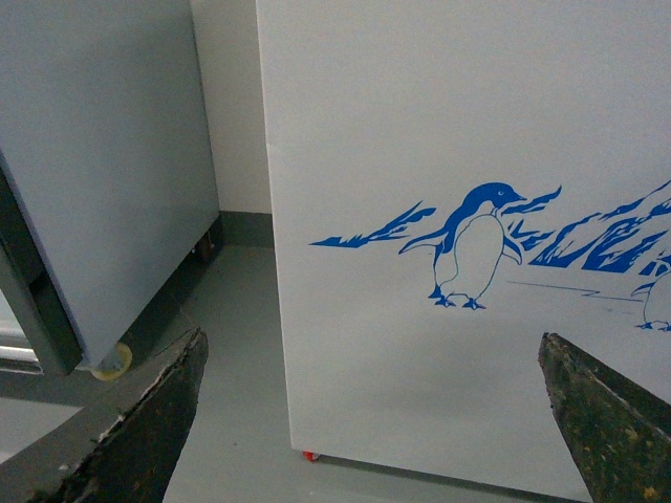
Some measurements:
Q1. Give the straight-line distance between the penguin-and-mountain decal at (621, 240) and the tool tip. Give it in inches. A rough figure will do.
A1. Close to 13 in.

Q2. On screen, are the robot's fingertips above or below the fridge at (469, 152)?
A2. The robot's fingertips appear below the fridge at (469, 152) in the picture.

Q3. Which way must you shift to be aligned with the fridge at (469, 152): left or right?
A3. Right, that's it.

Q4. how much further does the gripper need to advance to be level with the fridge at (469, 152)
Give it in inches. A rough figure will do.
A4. The fridge at (469, 152) is 10 in ahead.

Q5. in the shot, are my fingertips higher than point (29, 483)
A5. Yes.

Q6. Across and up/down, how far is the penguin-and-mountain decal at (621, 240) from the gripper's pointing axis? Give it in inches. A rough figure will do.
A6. You'd move 9 in to the right and 4 in down.

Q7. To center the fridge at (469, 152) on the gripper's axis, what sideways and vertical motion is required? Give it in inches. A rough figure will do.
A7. The in-plane displacement from the gripper axis to the fridge at (469, 152) amounts to 4 in to the right and 1 in down.

